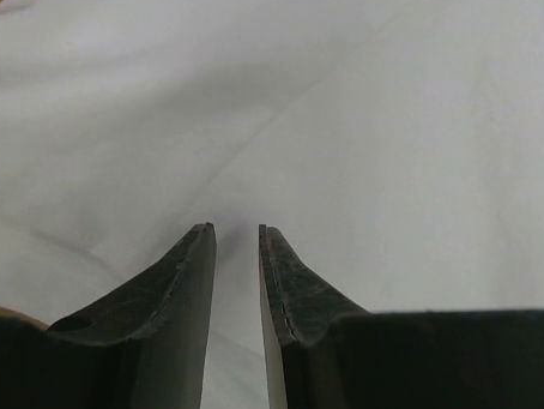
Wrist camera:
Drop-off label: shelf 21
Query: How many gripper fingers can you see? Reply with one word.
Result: Two
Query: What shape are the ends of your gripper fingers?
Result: They taper to narrow, blunt tips.
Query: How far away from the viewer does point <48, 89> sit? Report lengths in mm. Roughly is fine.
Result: 153 millimetres
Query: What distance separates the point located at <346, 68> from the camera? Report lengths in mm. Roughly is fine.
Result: 160 millimetres
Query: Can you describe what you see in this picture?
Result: A pale, lightly creased surface that looks like cloth fills most of the view, with dark gripper fingers at the bottom and a bit of something brownish at the left edge.
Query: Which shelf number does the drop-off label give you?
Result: The label gives shelf 21.
